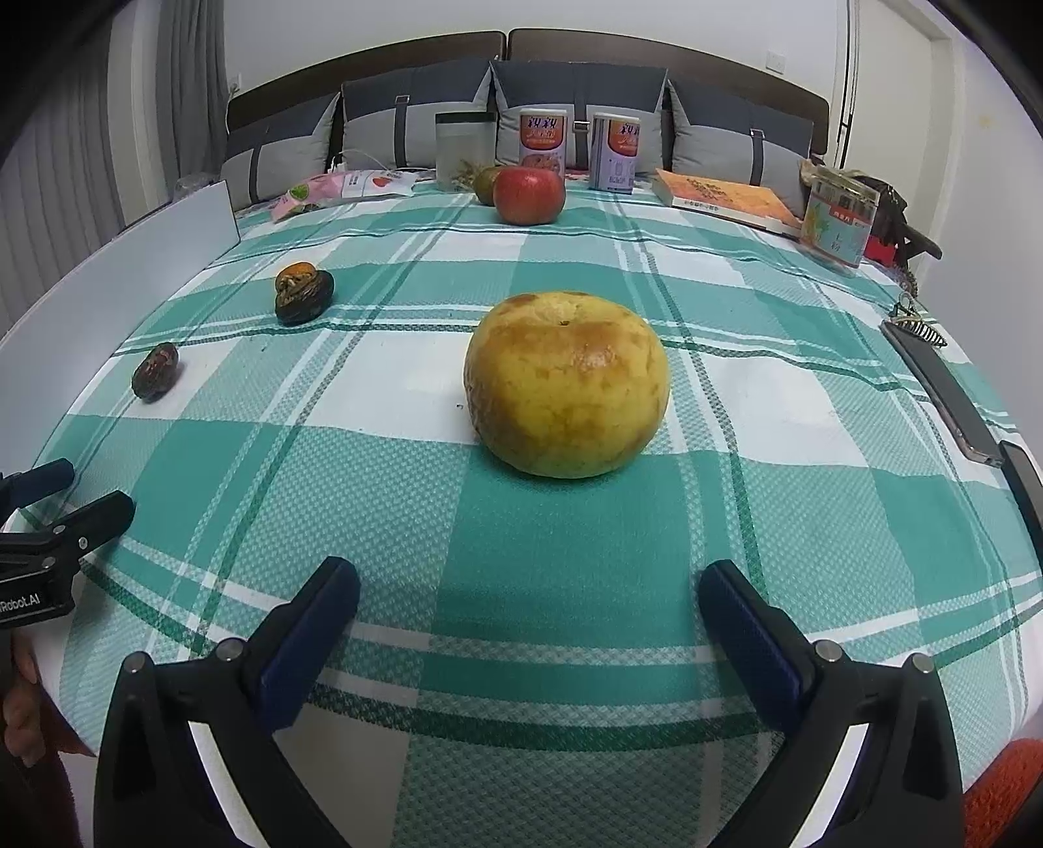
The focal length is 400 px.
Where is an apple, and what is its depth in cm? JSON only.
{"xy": [566, 375], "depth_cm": 10.0}
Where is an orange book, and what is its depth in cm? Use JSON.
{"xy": [748, 204], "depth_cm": 42.1}
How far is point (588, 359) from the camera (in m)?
0.100
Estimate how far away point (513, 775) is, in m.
0.071
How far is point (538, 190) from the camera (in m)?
0.300
